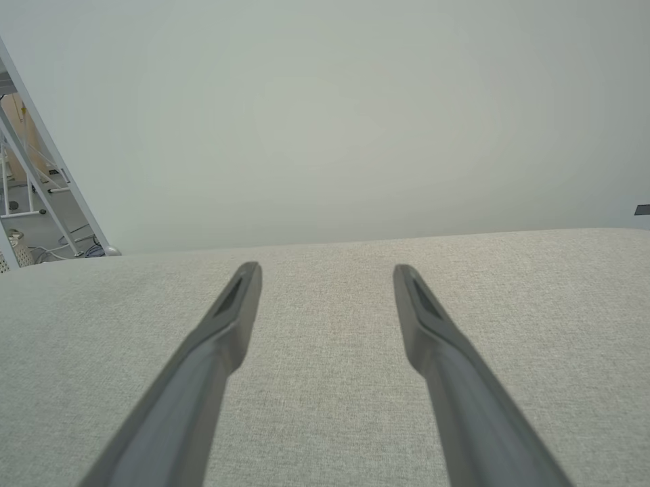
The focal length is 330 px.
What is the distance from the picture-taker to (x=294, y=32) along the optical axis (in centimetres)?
51.1

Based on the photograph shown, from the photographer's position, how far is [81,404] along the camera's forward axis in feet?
0.879

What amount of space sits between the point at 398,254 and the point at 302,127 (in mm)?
312

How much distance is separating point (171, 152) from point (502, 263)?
2.034ft

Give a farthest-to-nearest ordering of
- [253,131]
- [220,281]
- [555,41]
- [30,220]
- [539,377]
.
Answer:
[30,220]
[253,131]
[555,41]
[220,281]
[539,377]

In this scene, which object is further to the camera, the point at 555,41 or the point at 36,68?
the point at 36,68

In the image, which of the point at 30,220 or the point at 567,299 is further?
the point at 30,220

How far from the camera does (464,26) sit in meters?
0.474

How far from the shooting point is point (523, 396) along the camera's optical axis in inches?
9.03

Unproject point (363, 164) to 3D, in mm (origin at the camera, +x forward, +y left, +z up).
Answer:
(607, -70, 144)

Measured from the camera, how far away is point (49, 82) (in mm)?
621

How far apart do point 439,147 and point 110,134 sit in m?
0.647

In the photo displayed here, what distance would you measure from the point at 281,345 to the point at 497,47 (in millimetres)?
512

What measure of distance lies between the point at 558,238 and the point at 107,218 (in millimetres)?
903

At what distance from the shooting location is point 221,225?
2.425ft

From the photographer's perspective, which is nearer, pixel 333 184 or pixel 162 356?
pixel 162 356

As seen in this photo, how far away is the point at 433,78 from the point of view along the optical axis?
51.5cm

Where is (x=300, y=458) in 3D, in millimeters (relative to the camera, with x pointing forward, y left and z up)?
(213, 16, -140)

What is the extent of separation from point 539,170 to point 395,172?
0.239 metres

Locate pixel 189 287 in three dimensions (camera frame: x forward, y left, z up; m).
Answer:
(0.400, 0.166, -0.054)

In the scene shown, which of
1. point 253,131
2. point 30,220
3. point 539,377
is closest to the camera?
point 539,377

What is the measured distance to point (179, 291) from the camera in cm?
39.4

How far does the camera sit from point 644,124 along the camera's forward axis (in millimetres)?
502
